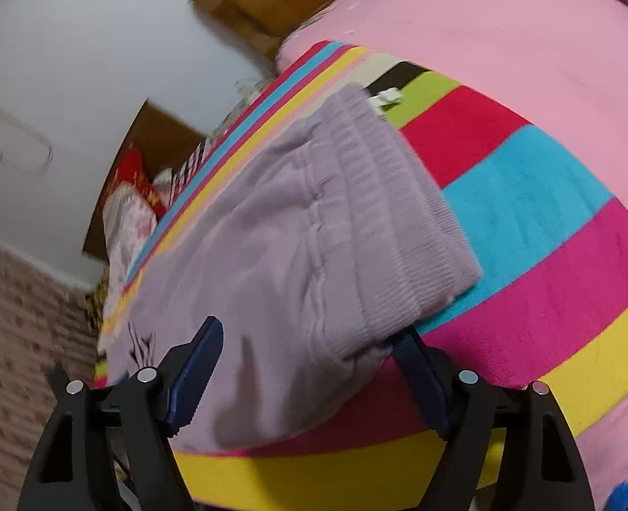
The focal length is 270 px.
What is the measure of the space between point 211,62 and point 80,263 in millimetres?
2112

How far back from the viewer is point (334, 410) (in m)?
0.127

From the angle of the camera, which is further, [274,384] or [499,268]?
[274,384]

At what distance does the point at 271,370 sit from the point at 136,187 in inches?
61.43

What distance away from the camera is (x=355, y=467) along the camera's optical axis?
10.1 centimetres

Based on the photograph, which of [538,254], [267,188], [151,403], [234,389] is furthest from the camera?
[267,188]

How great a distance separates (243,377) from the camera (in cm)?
16.1

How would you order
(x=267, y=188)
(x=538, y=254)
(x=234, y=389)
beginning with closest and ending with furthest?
1. (x=538, y=254)
2. (x=234, y=389)
3. (x=267, y=188)

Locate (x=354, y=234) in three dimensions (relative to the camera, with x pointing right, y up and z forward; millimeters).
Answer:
(20, 10, 133)

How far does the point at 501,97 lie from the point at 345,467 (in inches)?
13.70

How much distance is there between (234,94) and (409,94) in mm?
1531

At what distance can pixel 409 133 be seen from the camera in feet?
0.542

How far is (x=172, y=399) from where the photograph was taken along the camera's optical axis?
0.222ft

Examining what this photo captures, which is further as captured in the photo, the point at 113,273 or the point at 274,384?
the point at 113,273

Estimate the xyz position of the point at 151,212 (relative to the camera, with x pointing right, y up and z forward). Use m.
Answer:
(-0.853, 0.226, 1.239)

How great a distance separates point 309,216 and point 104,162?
195.3cm

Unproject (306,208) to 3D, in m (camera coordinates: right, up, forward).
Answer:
(-0.004, 0.029, 0.167)

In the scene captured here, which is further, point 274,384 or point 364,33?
point 364,33

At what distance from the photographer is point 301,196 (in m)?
0.169

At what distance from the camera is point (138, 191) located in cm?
126.8

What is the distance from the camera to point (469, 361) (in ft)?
0.308

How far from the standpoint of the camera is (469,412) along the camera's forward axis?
0.059 m

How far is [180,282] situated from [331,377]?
254mm
